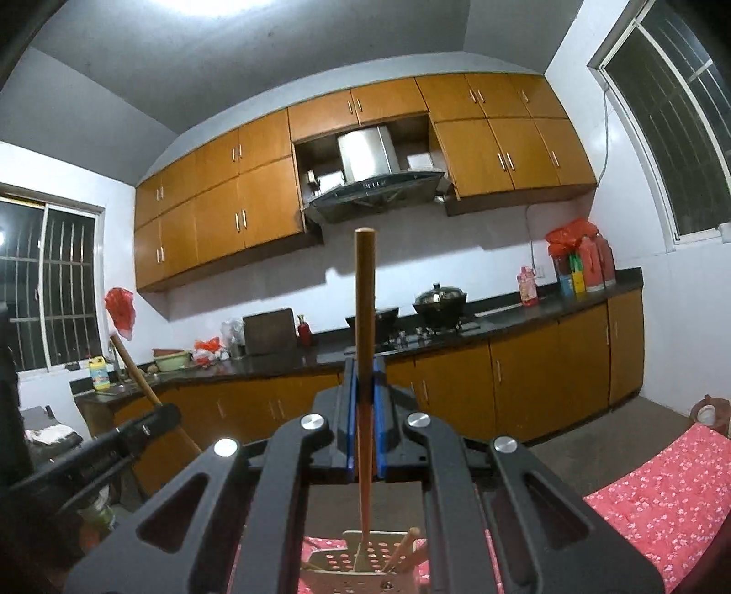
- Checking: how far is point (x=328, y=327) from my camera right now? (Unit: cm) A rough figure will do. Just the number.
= 193
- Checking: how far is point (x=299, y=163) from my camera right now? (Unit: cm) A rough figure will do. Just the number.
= 166
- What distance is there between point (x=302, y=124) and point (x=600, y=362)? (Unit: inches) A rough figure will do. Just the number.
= 93
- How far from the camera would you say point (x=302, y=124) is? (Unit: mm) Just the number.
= 1577
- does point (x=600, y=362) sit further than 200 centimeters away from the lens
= No.
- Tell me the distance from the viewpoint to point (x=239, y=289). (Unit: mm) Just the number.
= 2040
